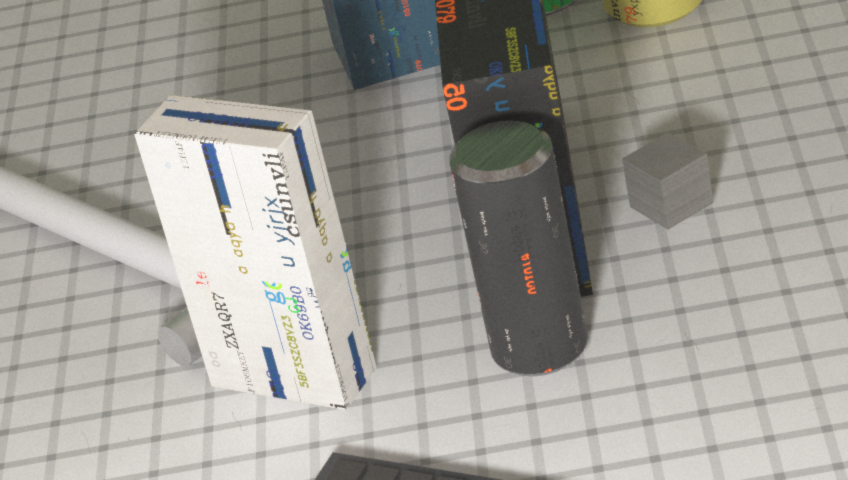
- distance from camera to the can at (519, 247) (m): 1.22
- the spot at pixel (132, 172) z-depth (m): 1.51
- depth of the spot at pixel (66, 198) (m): 1.45
